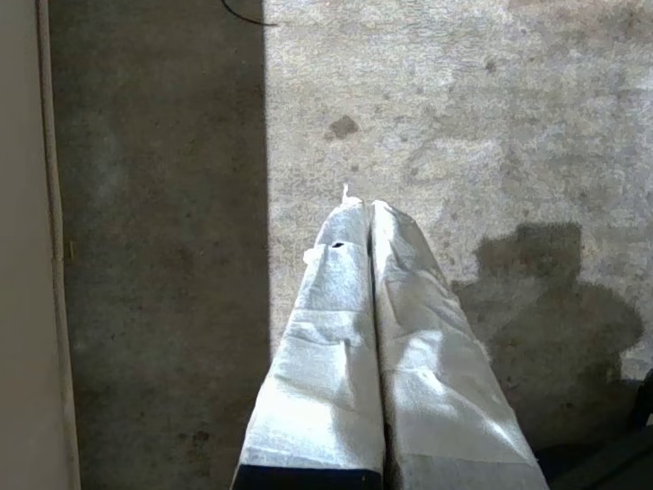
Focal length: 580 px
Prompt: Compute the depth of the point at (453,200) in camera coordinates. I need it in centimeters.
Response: 53 centimeters

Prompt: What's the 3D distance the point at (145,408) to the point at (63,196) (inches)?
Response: 9 inches

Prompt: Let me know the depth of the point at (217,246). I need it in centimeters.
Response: 54 centimeters

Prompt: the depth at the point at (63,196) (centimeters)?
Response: 53 centimeters

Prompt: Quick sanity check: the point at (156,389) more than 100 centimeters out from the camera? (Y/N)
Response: N

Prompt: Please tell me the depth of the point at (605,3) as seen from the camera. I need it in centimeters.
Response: 51 centimeters

